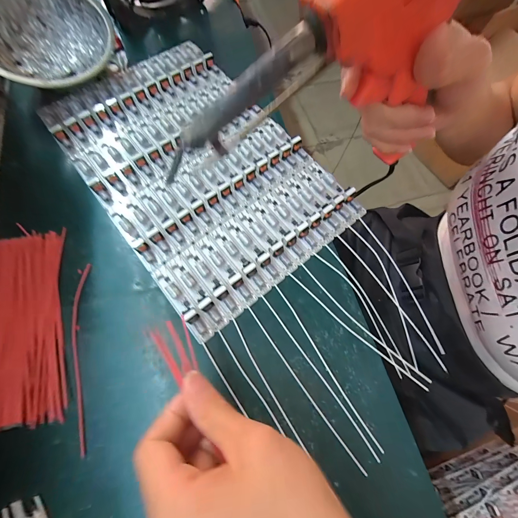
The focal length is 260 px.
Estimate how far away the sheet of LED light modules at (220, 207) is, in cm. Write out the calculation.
Edges: (107, 75), (263, 296)
Actual size ~ 26.9 cm
Apparent size = sqrt((263 - 107)**2 + (296 - 75)**2) = 271 px
Distance from the camera = focal length * actual size / apparent size = 260 * 26.9 / 271 = 25.8 cm
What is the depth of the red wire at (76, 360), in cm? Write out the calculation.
Edges: (86, 264), (80, 456)
Actual size ~ 15.0 cm
Apparent size = sqrt((86 - 80)**2 + (456 - 264)**2) = 192 px
Distance from the camera = focal length * actual size / apparent size = 260 * 15.0 / 192 = 20.3 cm
